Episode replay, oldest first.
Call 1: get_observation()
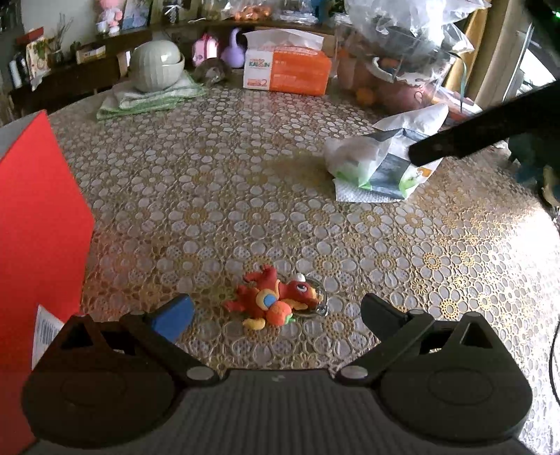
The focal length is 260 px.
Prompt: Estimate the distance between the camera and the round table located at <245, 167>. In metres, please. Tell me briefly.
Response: 0.242 m, roughly.

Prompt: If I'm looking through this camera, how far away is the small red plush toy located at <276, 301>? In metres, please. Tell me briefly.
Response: About 0.149 m.

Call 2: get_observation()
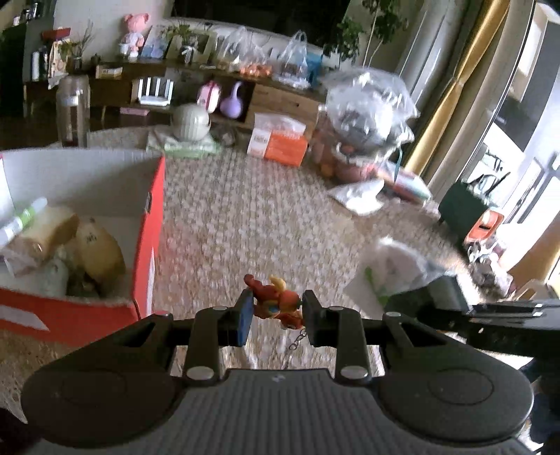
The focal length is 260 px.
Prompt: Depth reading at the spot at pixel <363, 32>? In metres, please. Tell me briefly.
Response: 1.333 m.

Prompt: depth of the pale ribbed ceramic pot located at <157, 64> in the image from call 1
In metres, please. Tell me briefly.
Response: Its depth is about 0.293 m.

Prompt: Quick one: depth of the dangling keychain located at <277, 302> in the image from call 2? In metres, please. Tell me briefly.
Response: The depth is 0.146 m.

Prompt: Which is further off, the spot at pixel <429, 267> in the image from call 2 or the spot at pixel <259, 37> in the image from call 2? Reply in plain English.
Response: The spot at pixel <259, 37> in the image from call 2, I'd say.

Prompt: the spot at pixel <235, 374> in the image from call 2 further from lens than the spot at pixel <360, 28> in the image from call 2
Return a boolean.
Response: false

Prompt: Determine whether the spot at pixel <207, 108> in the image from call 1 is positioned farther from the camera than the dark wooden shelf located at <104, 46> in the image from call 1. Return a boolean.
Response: false

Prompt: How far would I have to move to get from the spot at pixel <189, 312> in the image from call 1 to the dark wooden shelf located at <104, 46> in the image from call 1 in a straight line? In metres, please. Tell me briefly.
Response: Just about 1.900 m.

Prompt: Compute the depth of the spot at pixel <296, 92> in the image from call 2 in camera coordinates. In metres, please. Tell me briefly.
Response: It's roughly 1.541 m from the lens.

